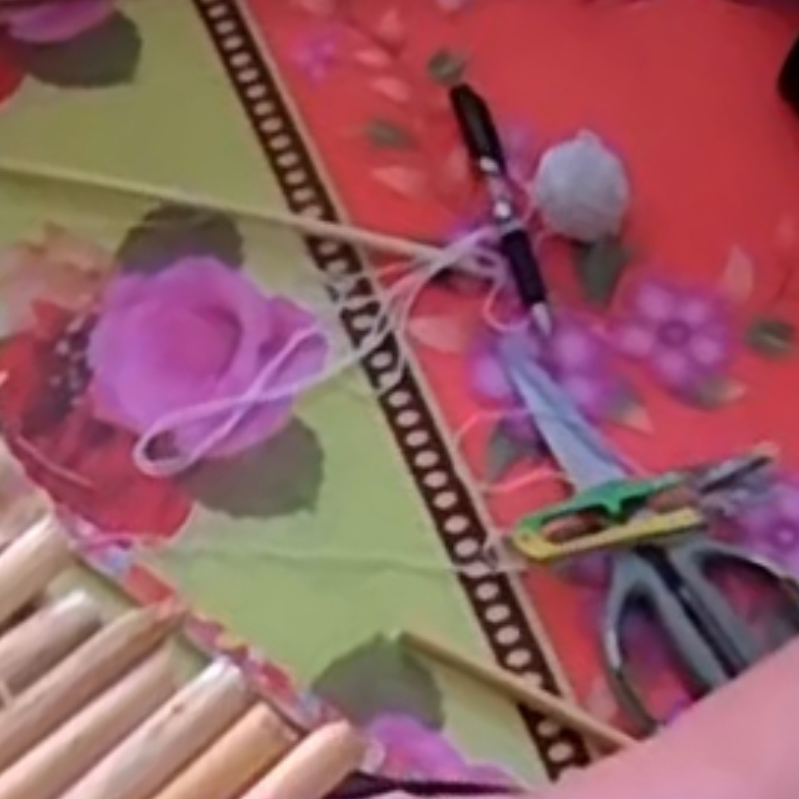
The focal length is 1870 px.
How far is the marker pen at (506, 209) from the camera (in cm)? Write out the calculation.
Edges: (462, 82), (544, 335)
True size across the line of sight ~ 12.5 cm
Apparent size = sqrt((544 - 462)**2 + (335 - 82)**2) = 266 px
Depth = focal length * true size / apparent size = 1870 * 12.5 / 266 = 87.9 cm
